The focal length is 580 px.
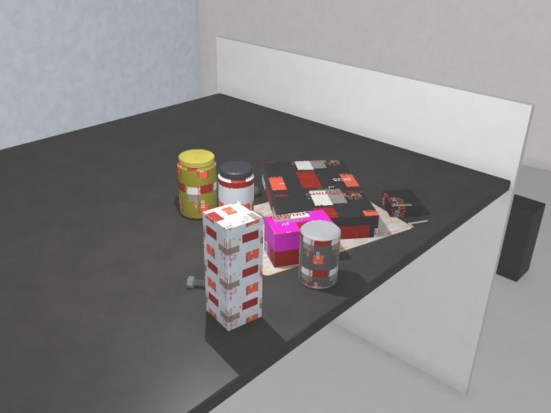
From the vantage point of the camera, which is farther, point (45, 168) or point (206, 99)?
point (206, 99)

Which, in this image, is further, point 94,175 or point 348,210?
point 94,175

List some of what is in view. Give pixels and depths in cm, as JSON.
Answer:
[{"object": "can", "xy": [319, 254], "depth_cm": 104.4}, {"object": "jar", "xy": [197, 182], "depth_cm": 126.3}, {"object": "box", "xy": [233, 263], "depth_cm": 91.5}]

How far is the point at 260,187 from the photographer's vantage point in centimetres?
147.2

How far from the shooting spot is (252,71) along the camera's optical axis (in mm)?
2064

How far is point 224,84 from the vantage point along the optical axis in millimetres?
2184

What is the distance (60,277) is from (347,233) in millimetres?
583

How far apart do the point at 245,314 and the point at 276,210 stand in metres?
0.353

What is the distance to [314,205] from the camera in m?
1.265

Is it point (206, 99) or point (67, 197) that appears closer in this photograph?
point (67, 197)

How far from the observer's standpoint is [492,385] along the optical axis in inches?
75.78

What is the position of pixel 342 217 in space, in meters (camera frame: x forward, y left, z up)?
(1.221, -0.141, -0.024)

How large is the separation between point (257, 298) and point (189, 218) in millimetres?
396

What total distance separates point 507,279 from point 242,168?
5.609 ft

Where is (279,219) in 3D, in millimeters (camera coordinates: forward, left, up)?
(1159, -9, -25)

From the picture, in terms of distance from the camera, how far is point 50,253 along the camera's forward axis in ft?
3.839

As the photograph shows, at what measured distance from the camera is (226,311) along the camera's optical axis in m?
0.952

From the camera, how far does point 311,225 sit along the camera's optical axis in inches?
42.20
